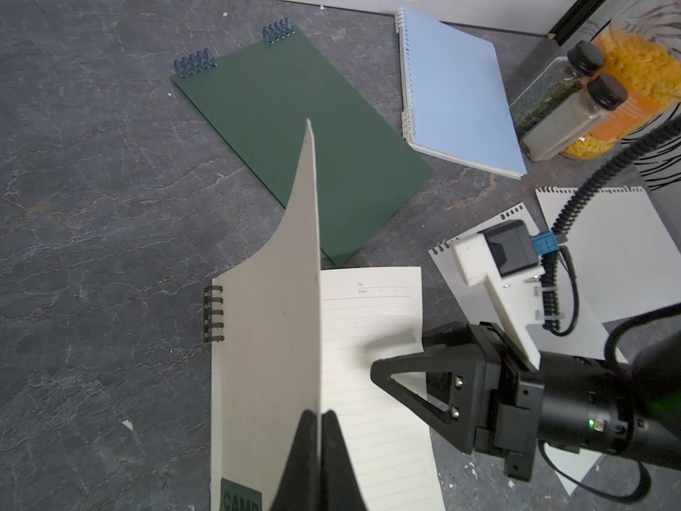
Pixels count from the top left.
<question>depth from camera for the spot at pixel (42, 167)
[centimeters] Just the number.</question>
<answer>22.8</answer>
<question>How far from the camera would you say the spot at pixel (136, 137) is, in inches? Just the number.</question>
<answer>10.4</answer>
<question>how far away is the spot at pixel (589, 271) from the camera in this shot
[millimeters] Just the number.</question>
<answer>405</answer>
